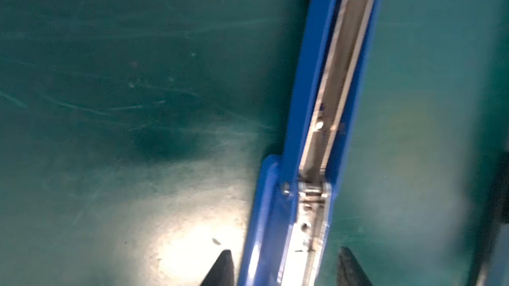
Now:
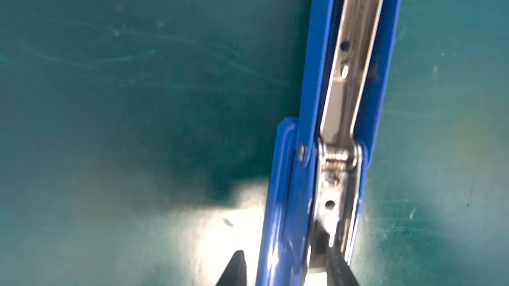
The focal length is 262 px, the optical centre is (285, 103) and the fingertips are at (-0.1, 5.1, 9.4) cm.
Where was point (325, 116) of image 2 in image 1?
[303, 159]
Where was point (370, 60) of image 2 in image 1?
[339, 120]
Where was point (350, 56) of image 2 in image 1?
[324, 114]
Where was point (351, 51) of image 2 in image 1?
[325, 111]
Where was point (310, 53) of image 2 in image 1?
[294, 113]
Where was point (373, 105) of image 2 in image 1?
[339, 152]
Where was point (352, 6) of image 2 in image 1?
[325, 78]
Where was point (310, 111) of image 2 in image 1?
[294, 157]
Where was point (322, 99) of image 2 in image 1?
[303, 148]
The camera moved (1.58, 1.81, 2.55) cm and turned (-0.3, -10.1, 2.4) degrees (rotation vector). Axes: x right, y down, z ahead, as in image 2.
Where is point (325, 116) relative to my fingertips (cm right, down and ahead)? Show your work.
Same point in image 1: (303, 159)
Lens distortion: small, but non-square pixels can throw off triangulation
Estimated depth ≈ 9.3 cm
Right of the camera = (x − centre x) × depth / focal length = (325 − 285) × 9.3 / 262 = 1.4 cm
Down from the camera = (y − centre y) × depth / focal length = (116 − 103) × 9.3 / 262 = 0.5 cm
Offset = (right, down, depth) − fingertips = (1.4, 0.5, 9.3) − (-0.1, 5.1, 9.4) = (1.5, -4.6, -0.1) cm
Between the fingers? no
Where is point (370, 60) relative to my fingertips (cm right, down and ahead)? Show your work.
Same point in image 1: (339, 120)
Lens distortion: small, but non-square pixels can throw off triangulation
Estimated depth ≈ 9.3 cm
Right of the camera = (x − centre x) × depth / focal length = (370 − 285) × 9.3 / 262 = 3.0 cm
Down from the camera = (y − centre y) × depth / focal length = (60 − 103) × 9.3 / 262 = -1.5 cm
Offset = (right, down, depth) − fingertips = (3.0, -1.5, 9.3) − (-0.1, 5.1, 9.4) = (3.1, -6.6, -0.1) cm
Between the fingers? no
